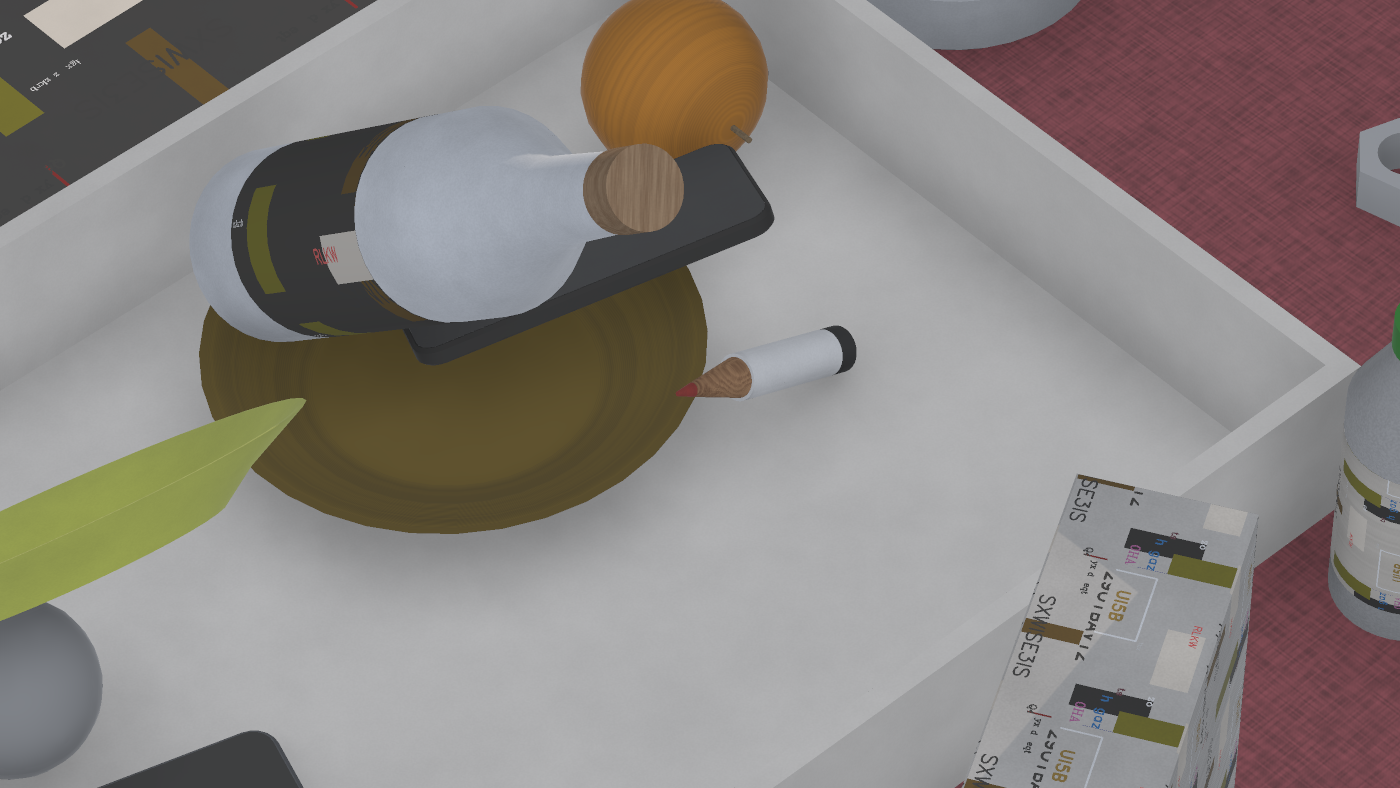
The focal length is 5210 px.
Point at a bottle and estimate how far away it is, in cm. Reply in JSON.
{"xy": [414, 223], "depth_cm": 184.1}
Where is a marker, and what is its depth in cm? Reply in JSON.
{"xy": [777, 365], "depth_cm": 198.1}
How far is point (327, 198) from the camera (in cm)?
189.9
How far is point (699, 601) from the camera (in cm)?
194.5
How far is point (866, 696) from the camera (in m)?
1.820
